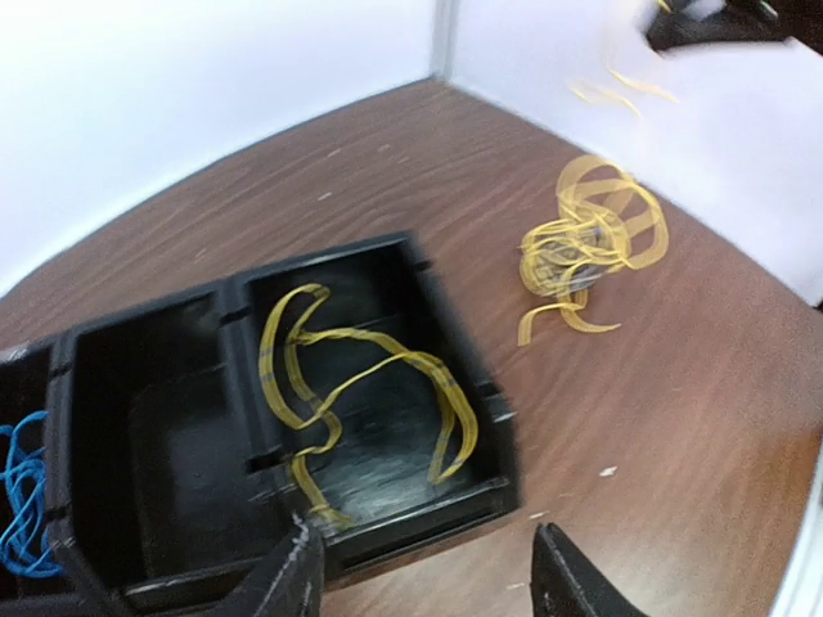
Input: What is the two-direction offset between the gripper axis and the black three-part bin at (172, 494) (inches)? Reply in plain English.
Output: In the gripper's own frame, pointing the fingers straight at the black three-part bin at (172, 494) calls for a shift of 6.6 in to the left and 4.6 in down.
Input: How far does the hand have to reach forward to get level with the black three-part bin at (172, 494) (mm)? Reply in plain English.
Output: The fingertips would draw even with the black three-part bin at (172, 494) after a forward move of 106 mm.
